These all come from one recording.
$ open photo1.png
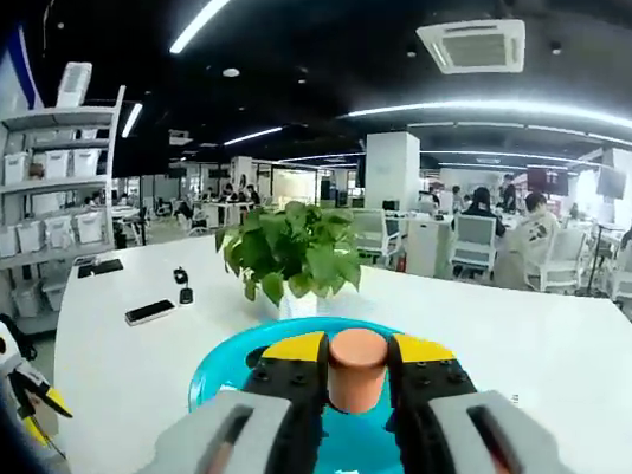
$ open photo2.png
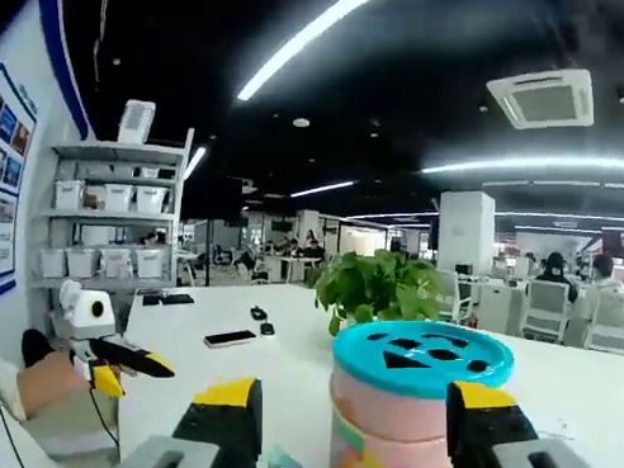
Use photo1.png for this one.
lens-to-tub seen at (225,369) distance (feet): 0.6
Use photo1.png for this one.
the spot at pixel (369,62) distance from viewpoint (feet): 7.6
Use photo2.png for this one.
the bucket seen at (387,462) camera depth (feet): 0.5
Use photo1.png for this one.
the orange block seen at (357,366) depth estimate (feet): 0.3
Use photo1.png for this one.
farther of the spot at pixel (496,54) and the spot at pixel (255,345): spot at pixel (496,54)
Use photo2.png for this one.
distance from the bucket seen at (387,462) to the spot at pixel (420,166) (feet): 15.2
